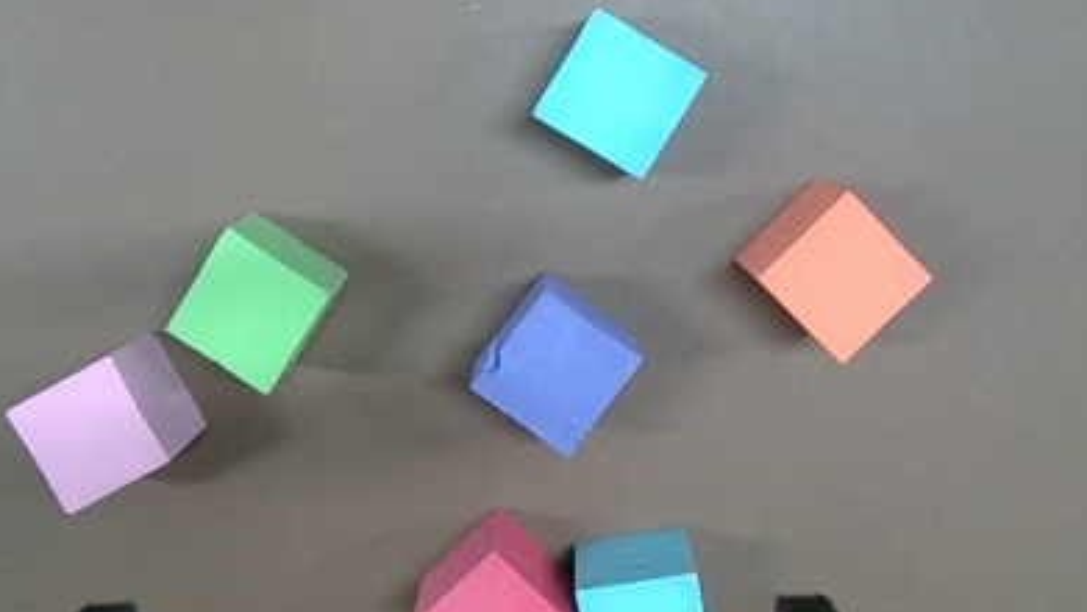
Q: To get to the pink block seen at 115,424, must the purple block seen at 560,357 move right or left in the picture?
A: left
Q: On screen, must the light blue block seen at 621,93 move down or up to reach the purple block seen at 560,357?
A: down
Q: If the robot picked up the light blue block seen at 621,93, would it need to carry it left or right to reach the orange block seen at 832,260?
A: right
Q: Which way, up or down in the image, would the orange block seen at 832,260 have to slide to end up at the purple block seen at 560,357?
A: down
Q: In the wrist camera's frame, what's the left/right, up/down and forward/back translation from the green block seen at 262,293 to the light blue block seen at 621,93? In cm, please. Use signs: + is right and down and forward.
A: [17.0, -9.4, -1.4]
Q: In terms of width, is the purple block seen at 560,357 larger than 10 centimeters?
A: No.
